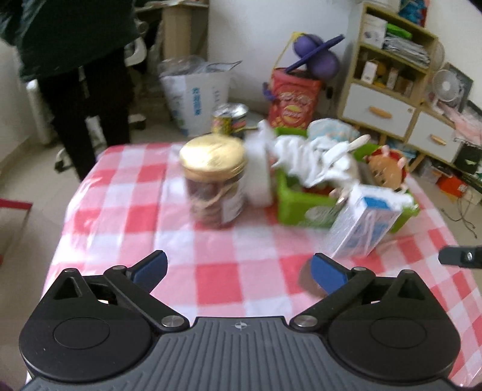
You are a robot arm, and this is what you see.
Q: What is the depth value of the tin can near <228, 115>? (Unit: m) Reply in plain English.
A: Seen from the camera, the tin can near <228, 115> lies at a depth of 0.30 meters.
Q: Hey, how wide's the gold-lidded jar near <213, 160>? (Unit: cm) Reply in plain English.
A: From the image, the width of the gold-lidded jar near <213, 160> is estimated at 7 centimeters.
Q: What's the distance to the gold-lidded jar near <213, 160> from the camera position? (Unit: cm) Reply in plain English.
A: The gold-lidded jar near <213, 160> has a depth from the camera of 26 centimeters.
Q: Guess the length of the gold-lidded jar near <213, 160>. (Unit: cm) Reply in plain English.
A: From one end to the other, the gold-lidded jar near <213, 160> is roughly 13 centimeters.
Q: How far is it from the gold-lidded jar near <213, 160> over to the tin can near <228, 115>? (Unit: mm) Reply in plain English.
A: The vector from the gold-lidded jar near <213, 160> to the tin can near <228, 115> has a length of 88 millimeters.
